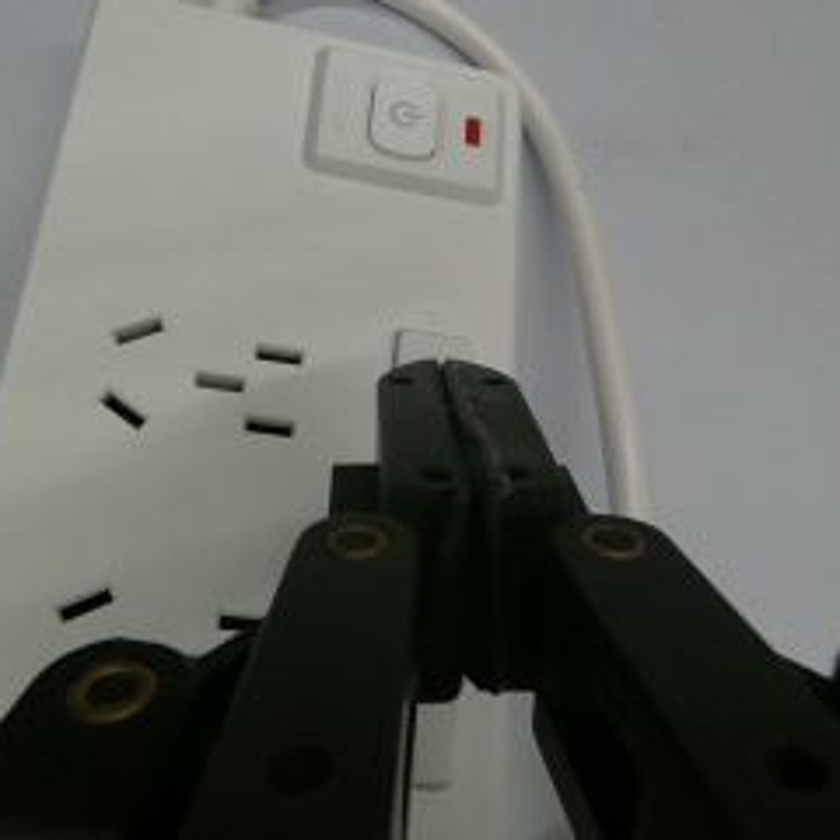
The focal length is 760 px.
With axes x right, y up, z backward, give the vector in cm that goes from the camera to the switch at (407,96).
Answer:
(0.4, 6.2, -14.6)
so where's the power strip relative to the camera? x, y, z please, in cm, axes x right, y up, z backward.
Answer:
(-2.0, 2.9, -13.4)
